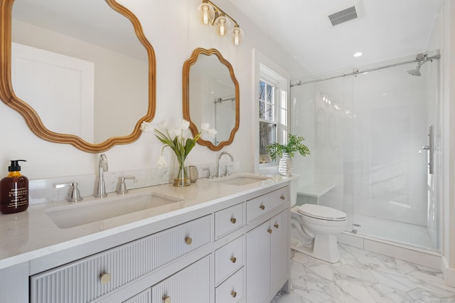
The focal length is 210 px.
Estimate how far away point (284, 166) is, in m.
2.387
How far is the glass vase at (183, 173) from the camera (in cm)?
127.4
